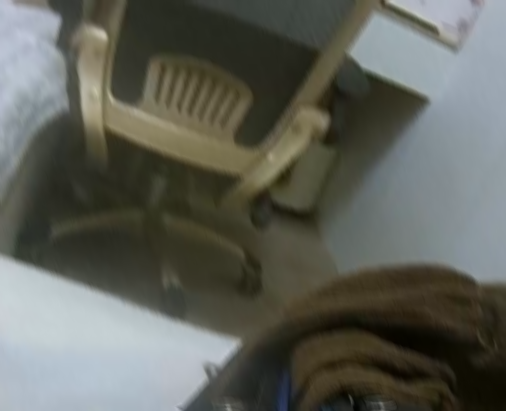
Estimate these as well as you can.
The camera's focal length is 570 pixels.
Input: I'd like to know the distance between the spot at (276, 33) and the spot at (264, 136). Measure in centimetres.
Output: roughly 20.3 centimetres
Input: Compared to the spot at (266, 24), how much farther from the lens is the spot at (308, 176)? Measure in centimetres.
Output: roughly 94.6 centimetres
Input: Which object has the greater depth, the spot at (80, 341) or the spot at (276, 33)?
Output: the spot at (276, 33)
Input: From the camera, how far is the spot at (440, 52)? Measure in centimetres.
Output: roughly 147.0 centimetres
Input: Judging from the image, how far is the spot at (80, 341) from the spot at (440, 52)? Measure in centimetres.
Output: roughly 138.6 centimetres
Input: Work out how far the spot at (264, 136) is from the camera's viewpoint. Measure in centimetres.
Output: roughly 111.2 centimetres
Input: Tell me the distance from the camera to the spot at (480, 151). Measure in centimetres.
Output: roughly 129.1 centimetres
